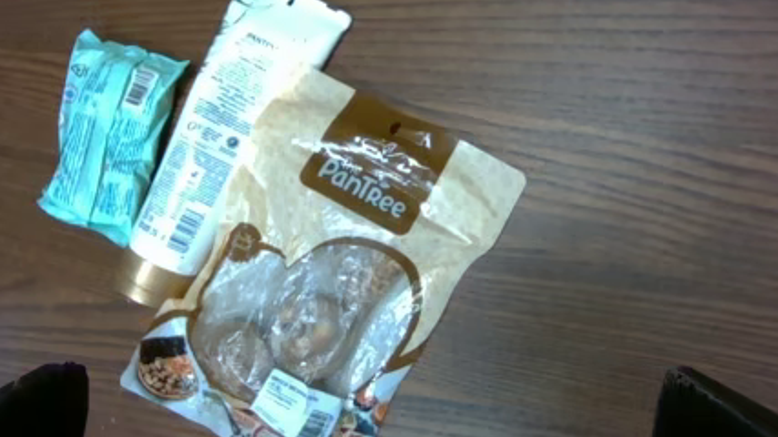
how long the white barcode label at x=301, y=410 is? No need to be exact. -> roughly 5 centimeters
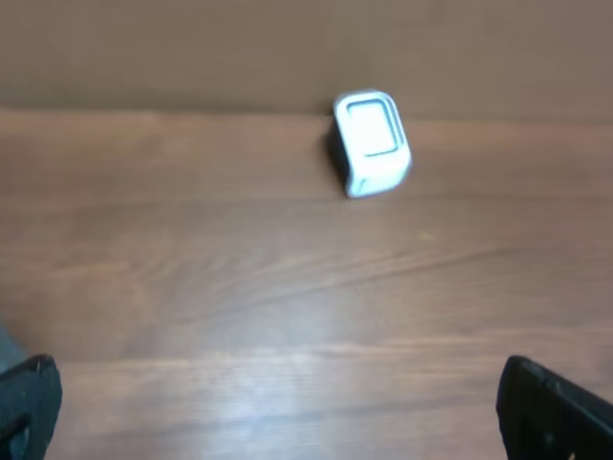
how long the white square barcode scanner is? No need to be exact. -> roughly 15 centimeters
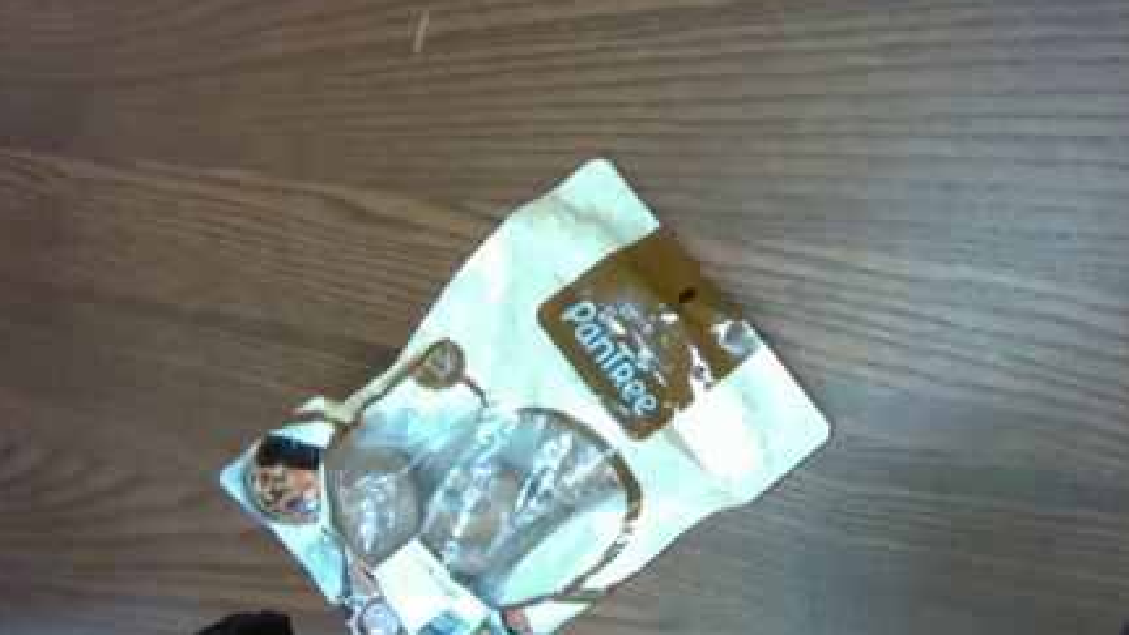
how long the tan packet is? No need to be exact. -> roughly 22 centimeters
